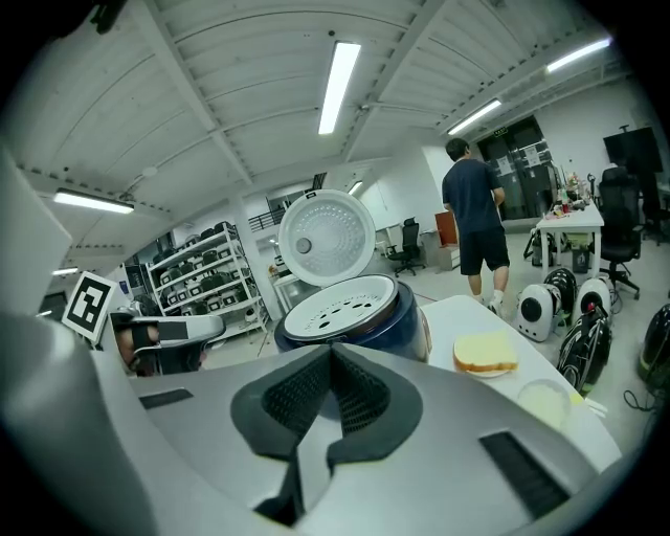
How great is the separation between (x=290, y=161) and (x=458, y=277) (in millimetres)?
3690

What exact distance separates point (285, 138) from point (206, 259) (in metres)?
2.491

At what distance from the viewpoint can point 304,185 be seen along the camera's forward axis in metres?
4.799

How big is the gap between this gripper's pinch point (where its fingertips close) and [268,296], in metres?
3.280

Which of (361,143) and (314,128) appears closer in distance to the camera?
(314,128)

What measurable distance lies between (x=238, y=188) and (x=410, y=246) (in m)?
3.747

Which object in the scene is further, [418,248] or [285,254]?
[418,248]

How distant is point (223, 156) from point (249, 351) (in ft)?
9.725

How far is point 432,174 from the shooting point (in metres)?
2.683

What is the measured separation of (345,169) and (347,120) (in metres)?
1.418

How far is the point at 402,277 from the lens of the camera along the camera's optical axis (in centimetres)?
292.9

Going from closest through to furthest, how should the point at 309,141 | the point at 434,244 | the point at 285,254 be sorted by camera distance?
the point at 285,254, the point at 309,141, the point at 434,244

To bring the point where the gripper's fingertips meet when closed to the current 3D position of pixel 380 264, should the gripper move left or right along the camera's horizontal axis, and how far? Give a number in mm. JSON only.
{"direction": "right", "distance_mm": 1139}

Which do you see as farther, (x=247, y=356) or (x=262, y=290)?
(x=262, y=290)

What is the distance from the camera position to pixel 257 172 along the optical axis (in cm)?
269.8

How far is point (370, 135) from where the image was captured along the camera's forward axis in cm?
254.9

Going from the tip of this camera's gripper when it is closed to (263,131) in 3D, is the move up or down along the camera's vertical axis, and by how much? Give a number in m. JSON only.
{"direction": "up", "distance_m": 1.912}

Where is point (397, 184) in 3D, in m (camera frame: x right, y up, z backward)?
(1.584, 1.960, -3.491)

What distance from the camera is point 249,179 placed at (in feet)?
8.416

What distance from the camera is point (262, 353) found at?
1.918m

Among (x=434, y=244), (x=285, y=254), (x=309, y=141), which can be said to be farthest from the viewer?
(x=434, y=244)

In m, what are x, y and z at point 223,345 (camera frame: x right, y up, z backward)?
(-1.931, -1.443, -2.299)

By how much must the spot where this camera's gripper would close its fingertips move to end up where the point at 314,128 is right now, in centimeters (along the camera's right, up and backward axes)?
(-27.5, 218.7, -191.3)

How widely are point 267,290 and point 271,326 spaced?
725 mm

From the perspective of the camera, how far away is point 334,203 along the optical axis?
1.428 feet

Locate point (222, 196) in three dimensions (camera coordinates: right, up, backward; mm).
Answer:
(-2240, 1391, -2698)

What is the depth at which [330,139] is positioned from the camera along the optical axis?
8.035ft
